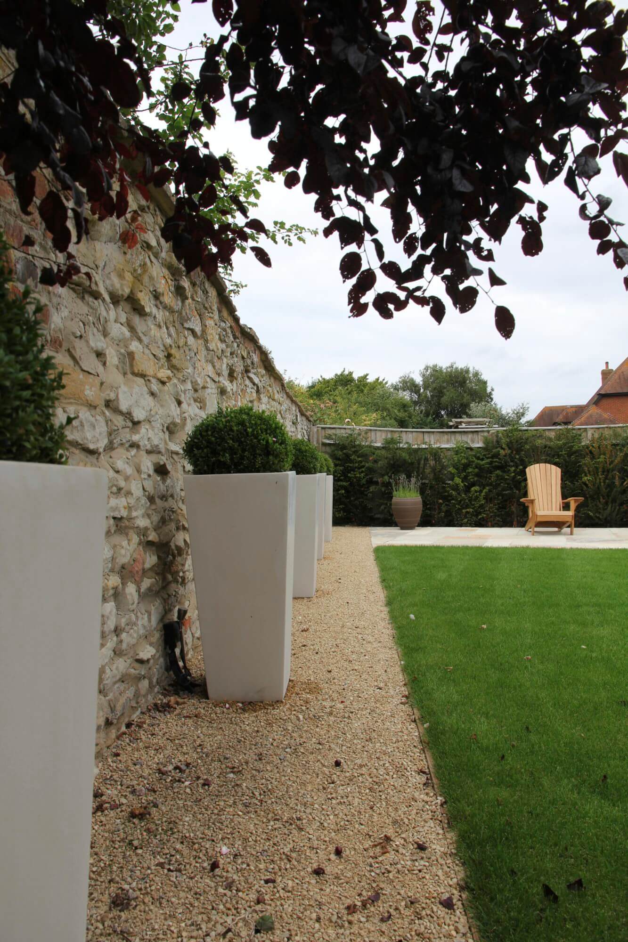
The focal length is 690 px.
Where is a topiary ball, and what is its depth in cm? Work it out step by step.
Position in the image: (239, 442)
Edges: (183, 445), (291, 442)
Size in pixels = √((291 − 183)² + (445 − 442)²) = 108 px
Real size ≈ 45.2 cm
Depth = focal length × real size / size in pixels = 690 × 45.2 / 108 = 288.8 cm
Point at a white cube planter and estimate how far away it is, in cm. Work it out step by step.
Position in the image: (244, 580)
Edges: (239, 475), (248, 699)
Size in pixels = √((248 − 239)² + (699 − 475)²) = 224 px
Real size ≈ 87.8 cm
Depth = focal length × real size / size in pixels = 690 × 87.8 / 224 = 270.5 cm
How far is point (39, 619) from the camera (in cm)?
127.1
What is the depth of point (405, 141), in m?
1.483
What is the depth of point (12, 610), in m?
1.219
